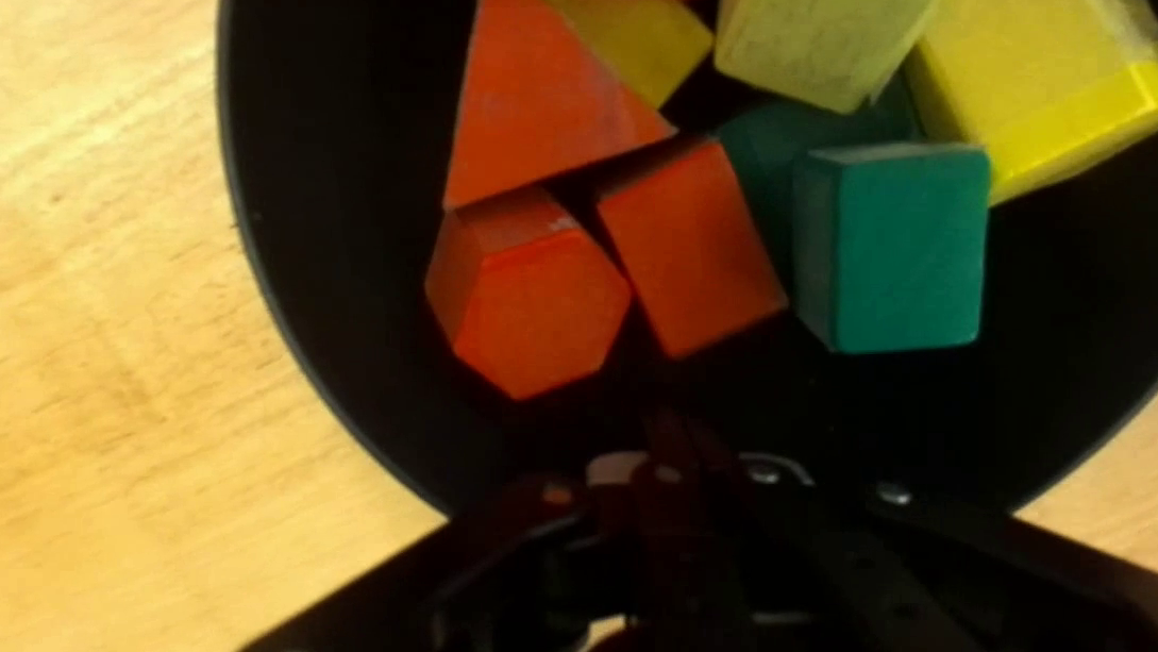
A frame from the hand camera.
- Which direction, right or left, in the image should the green block located at (892, 199) be carried to place it onto the red block located at (529, 291)?
[A] right
[B] left
- B
- For an observer opposite the camera and looking at it, does the pale yellow-green block located at (817, 45) appear to the right of the red block located at (529, 291)?
[A] no
[B] yes
- A
- Would the left arm have the shorter reach to the green block located at (892, 199), if arms stood at the photo's left and right edges?
[A] no
[B] yes
- A
